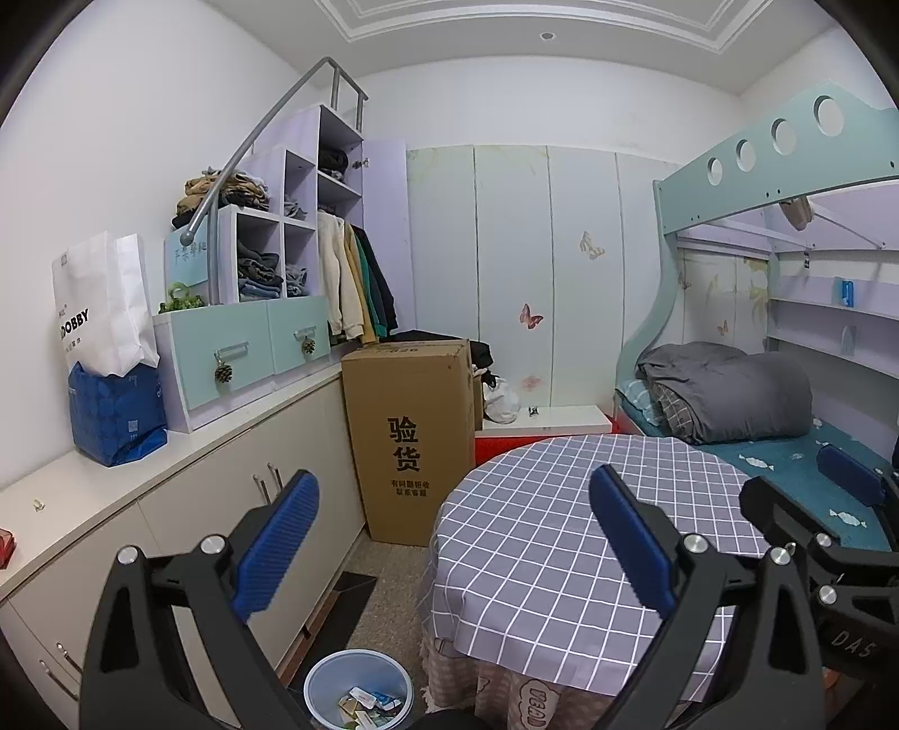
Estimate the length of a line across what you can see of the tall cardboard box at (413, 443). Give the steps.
Physical size ≈ 46.8 cm
Edges: (353, 449), (473, 439)
Size in pixels = √((473 − 353)² + (449 − 439)²) = 120 px
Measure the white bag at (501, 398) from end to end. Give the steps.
Physical size ≈ 23.3 cm
Edges: (500, 377), (503, 423)
Size in pixels = √((503 − 500)² + (423 − 377)²) = 46 px
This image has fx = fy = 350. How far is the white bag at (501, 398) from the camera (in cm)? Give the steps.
Distance = focal length × physical size / size in pixels = 350 × 23.3 / 46 = 177.3 cm
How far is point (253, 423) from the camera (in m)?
0.767
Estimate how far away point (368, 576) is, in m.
1.175
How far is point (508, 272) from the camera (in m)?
1.747
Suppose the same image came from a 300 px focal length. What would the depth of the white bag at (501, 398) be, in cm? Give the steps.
Distance = focal length × physical size / size in pixels = 300 × 23.3 / 46 = 152.0 cm
